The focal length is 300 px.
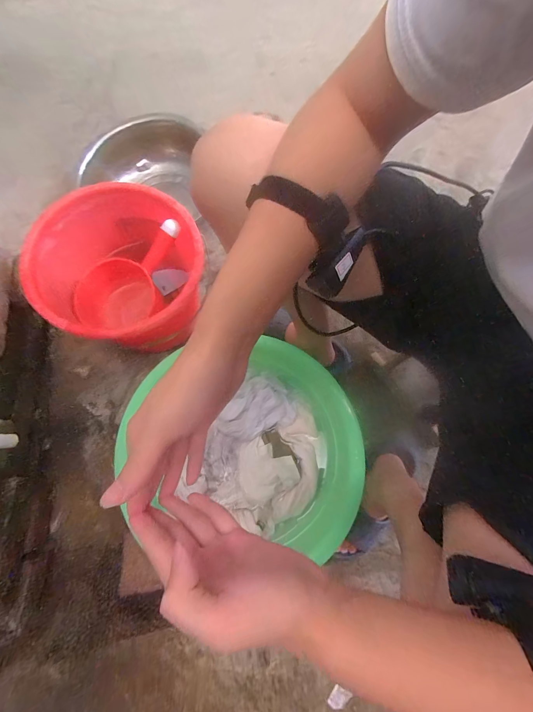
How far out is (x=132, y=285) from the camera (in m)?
0.71

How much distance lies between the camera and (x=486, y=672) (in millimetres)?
175

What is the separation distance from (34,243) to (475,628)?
2.497ft

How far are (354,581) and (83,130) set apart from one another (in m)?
1.52

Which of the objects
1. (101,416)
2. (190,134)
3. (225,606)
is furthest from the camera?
(190,134)

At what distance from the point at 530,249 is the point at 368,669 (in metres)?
0.30

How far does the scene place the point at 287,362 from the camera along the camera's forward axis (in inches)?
24.93

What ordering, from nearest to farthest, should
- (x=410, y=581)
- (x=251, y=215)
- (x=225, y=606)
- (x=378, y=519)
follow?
(x=225, y=606), (x=251, y=215), (x=410, y=581), (x=378, y=519)

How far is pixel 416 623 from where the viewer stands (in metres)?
0.20

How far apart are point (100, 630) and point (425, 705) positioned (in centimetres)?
72.2

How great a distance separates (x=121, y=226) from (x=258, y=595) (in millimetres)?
710

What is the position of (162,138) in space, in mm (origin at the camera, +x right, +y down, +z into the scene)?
(-286, -600, 838)

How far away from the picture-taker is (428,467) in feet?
2.19

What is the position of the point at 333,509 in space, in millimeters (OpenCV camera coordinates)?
(123, 281, 558)

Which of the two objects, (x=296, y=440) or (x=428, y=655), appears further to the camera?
(x=296, y=440)

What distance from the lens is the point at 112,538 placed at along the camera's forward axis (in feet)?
2.33

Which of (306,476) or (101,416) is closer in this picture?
(306,476)

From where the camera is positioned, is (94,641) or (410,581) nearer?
(410,581)

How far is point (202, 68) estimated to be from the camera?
1022mm

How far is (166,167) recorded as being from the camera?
891 mm

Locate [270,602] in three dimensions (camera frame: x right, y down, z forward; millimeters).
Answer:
(3, 145, 179)

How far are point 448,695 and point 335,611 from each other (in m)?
0.07

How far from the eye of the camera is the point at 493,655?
0.597 ft
